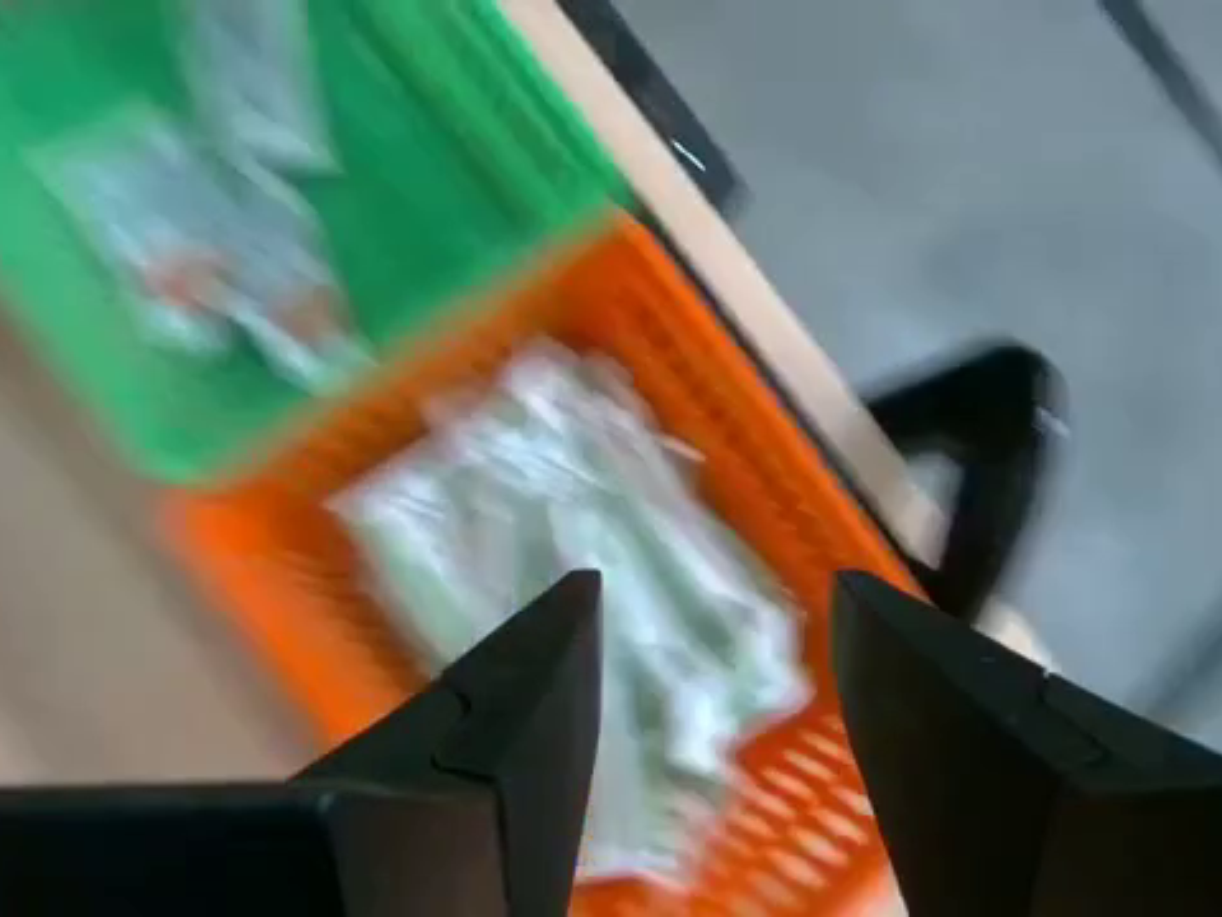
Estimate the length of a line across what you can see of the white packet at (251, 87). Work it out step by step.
Physical size: about 3.1 cm
Endpoints: (197, 98), (317, 74)
Size in pixels = sqrt((317 - 197)^2 + (98 - 74)^2) = 122 px
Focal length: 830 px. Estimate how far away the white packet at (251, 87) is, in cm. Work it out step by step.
Distance = focal length * physical size / size in pixels = 830 * 3.1 / 122 = 21.1 cm
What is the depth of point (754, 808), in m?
0.198
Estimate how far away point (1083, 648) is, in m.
1.200
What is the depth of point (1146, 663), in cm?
121.9
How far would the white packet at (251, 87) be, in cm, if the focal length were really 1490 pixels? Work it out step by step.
Distance = focal length * physical size / size in pixels = 1490 * 3.1 / 122 = 37.9 cm
